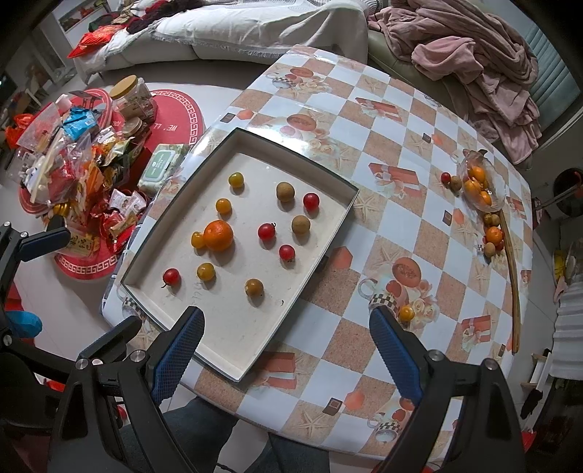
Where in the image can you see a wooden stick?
(513, 277)

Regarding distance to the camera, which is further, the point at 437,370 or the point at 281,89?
the point at 281,89

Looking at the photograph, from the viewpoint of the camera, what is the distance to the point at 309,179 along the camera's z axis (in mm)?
318

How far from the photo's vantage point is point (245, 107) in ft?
1.164

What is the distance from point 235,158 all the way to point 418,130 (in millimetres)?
367

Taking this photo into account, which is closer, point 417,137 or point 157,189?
point 417,137

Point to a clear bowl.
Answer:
[483, 189]

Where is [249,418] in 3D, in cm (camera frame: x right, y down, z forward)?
(-5.0, 23.1, 23.8)

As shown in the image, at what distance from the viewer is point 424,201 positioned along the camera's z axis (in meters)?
0.317

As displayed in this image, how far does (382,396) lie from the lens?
24.9 centimetres

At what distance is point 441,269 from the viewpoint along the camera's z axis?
292 mm

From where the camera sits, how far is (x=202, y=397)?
0.245 m

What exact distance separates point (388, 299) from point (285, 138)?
0.970 ft

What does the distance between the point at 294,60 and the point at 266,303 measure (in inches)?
20.87

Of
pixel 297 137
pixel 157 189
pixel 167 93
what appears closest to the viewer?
pixel 297 137

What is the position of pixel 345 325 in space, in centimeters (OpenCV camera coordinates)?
(7.8, 10.2, 27.5)

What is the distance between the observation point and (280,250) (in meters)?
0.279

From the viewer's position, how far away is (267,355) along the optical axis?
0.870ft

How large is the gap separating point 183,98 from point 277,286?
30.15 inches

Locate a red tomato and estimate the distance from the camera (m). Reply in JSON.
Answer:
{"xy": [445, 177], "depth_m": 0.315}
